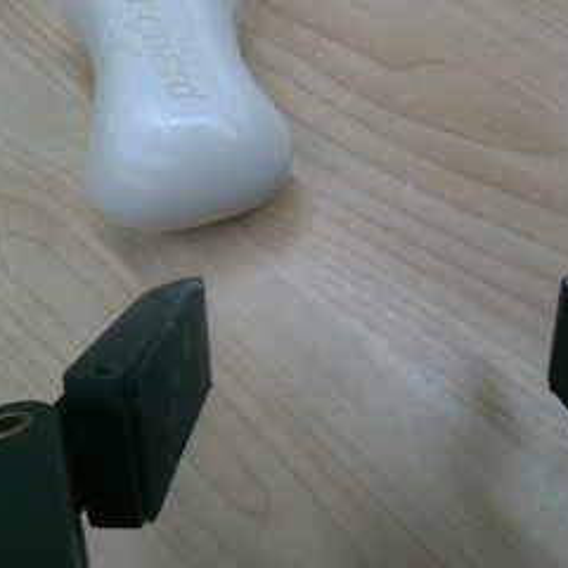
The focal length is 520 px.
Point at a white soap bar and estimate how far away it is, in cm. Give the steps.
Pixel: (188, 147)
Endpoints: (93, 118), (267, 98)
Span in the image = sqrt((267 - 93)^2 + (118 - 98)^2) = 175 px
Real span ≈ 4.2 cm
Distance from the camera = focal length * real span / span in the image = 520 * 4.2 / 175 = 12.5 cm
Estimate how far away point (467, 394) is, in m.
0.122
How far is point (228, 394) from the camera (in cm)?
12.3
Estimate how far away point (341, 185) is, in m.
0.145
